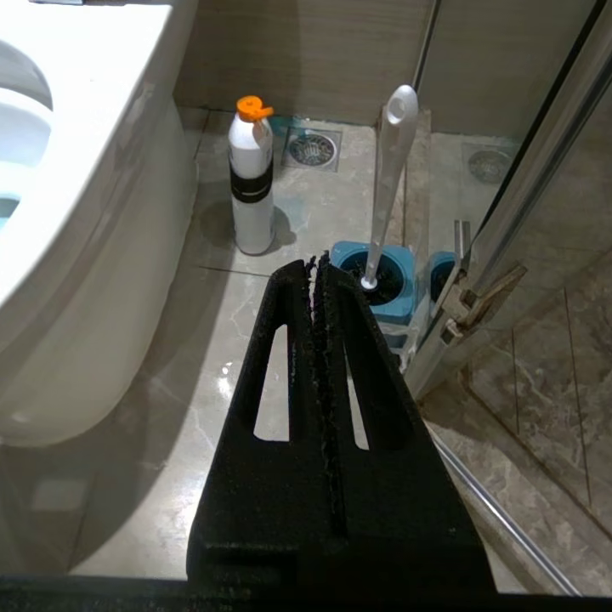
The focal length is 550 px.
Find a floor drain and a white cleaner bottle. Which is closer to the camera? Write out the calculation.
Floor drain: at (311, 147), depth ≈ 100.6 cm
White cleaner bottle: at (251, 130), depth ≈ 68.1 cm
Depths: 68.1 < 100.6
Closer: white cleaner bottle
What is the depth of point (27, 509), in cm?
70.1
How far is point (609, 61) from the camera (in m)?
0.257
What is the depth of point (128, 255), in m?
0.707
